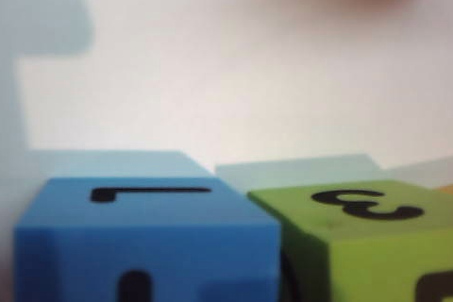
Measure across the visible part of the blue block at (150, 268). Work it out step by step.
Real size ≈ 4.9 cm
Edge pixels: (15, 268), (277, 268)
Apparent size = 277 - 15 = 262 px
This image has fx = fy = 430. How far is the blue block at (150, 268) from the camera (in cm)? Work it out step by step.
Depth = focal length · real size / apparent size = 430 · 4.9 / 262 = 8.0 cm
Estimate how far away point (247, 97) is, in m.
0.134
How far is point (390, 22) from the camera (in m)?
0.138
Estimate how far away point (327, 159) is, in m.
0.140
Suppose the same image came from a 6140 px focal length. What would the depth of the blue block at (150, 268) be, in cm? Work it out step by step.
Depth = focal length · real size / apparent size = 6140 · 4.9 / 262 = 114.8 cm
